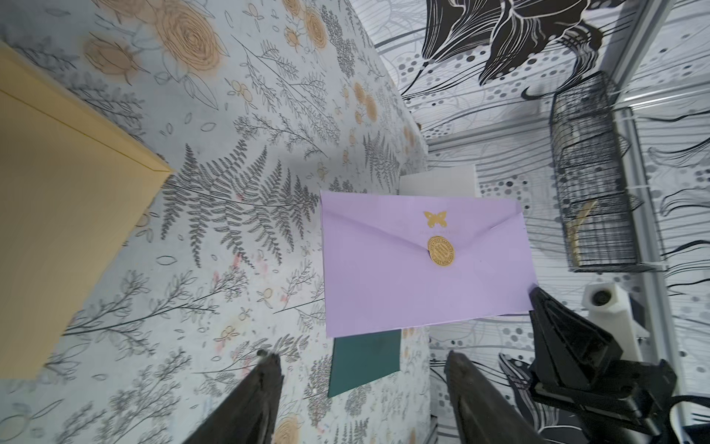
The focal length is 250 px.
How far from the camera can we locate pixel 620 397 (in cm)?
18.9

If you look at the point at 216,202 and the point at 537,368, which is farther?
the point at 537,368

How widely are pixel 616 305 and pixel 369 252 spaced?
0.890 ft

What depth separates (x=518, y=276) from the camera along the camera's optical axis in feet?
0.818

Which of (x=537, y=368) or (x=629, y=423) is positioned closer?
(x=629, y=423)

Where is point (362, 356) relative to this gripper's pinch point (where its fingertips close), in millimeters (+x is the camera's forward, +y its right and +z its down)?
(260, 4, 127)

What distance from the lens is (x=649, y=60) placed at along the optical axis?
0.473 m

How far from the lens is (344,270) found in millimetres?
198

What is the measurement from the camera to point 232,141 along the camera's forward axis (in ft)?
0.668

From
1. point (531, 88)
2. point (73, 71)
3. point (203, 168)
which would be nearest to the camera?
point (73, 71)

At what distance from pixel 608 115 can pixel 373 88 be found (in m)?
0.536

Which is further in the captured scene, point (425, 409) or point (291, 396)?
point (425, 409)

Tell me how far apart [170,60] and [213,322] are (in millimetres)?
173

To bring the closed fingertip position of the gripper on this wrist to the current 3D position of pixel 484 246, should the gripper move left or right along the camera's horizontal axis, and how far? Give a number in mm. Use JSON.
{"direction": "right", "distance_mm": 125}

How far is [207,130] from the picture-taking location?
187mm

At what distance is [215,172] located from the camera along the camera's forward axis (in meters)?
0.190

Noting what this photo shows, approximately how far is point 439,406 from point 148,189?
77.1cm

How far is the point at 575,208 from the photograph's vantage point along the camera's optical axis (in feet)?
1.926

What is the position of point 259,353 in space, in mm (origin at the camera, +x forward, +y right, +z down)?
(214, -86, 104)

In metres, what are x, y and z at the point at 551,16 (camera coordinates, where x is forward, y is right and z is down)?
(0.437, 0.336, -0.340)

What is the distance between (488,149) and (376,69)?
44.4 centimetres

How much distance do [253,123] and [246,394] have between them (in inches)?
8.14

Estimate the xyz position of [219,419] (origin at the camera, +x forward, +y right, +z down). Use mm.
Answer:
(64, -36, 47)

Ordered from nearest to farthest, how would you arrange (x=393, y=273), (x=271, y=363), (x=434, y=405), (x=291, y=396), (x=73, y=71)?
1. (x=271, y=363)
2. (x=73, y=71)
3. (x=393, y=273)
4. (x=291, y=396)
5. (x=434, y=405)

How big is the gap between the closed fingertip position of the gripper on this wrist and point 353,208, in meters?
0.136

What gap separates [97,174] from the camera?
5.28 inches

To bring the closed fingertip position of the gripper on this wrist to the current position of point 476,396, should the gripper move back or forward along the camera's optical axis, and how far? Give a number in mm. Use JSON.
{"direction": "back", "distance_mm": 24}
